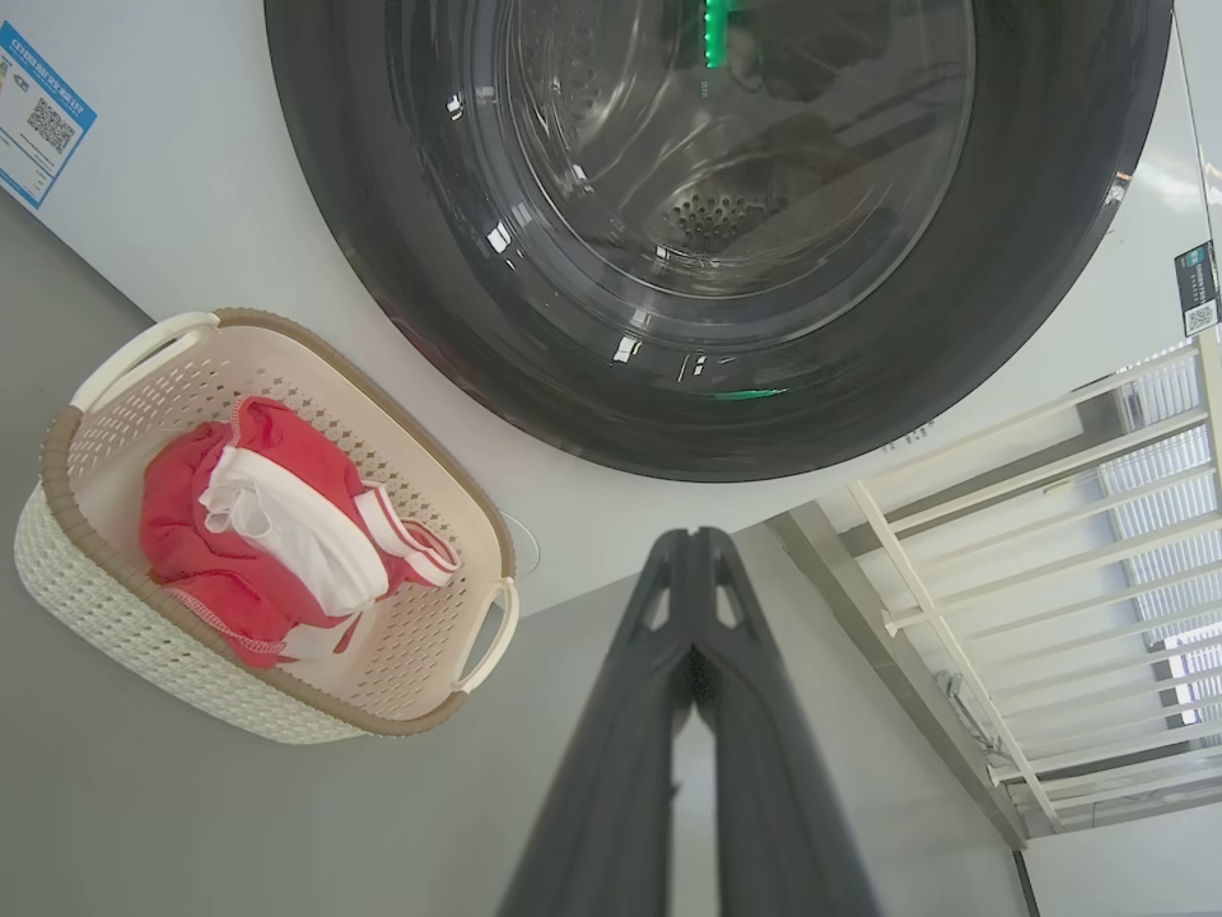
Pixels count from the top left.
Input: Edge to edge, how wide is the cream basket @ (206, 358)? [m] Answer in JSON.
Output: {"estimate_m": 0.293}
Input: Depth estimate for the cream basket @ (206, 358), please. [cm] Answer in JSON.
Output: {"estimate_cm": 41.8}
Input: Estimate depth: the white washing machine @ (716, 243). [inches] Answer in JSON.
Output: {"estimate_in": 18.0}
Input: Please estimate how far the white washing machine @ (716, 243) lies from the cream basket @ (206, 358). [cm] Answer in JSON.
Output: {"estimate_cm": 36.8}
